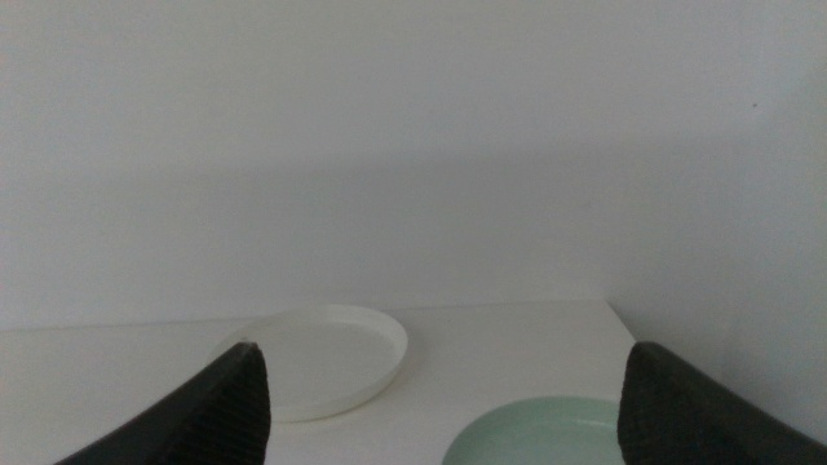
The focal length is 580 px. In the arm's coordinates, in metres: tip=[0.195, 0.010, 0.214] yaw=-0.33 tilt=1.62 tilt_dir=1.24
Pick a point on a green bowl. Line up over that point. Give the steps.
Green bowl: at (543, 433)
Where the gripper would land: below the image
Error right in the image ≈ 0.089 m
Error up in the image ≈ 0.278 m
Image right, in the arm's axes = (cos(yaw), sin(yaw)) = (cos(-0.33), sin(-0.33)) = (0.946, -0.324)
Image up, in the arm's axes = (-sin(yaw), cos(yaw)) = (0.324, 0.946)
Move = error right · image right + error up · image up = 0.089 · (0.946, -0.324) + 0.278 · (0.324, 0.946) = (0.174, 0.234) m
Target = tip + move = (0.195, 0.010) + (0.174, 0.234) = (0.369, 0.244) m
Length of the move = √(0.174² + 0.234²) = 0.292 m
Lined up before moving (within 0.02 m)? 0.292 ≥ 0.02, so no
